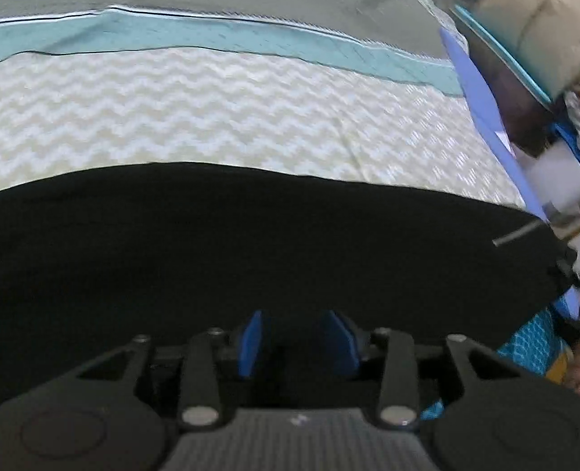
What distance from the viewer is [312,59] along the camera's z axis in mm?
436

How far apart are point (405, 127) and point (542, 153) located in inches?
14.45

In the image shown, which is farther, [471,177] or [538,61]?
[538,61]

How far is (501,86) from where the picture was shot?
56.0 cm

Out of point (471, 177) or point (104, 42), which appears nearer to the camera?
point (104, 42)

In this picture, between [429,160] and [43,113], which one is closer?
[43,113]

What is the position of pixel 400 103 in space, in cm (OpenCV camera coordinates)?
(16.4, -19.8, 45.4)

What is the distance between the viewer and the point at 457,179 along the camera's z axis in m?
0.396

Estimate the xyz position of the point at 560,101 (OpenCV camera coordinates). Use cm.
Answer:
(52.9, -26.7, 45.6)

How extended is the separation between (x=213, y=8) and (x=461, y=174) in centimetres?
42.2

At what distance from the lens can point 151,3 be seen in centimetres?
35.5

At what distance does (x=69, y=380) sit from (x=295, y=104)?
35.6 centimetres

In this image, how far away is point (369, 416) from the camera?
60 millimetres

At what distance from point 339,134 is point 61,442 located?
1.185 feet

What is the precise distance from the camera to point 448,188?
1.239ft

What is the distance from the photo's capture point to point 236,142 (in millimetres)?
299

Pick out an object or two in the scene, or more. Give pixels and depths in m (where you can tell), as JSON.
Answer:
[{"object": "chevron-patterned bedspread", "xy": [200, 113], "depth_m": 0.303}, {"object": "black pants", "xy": [223, 252]}]

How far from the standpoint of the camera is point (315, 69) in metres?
0.423
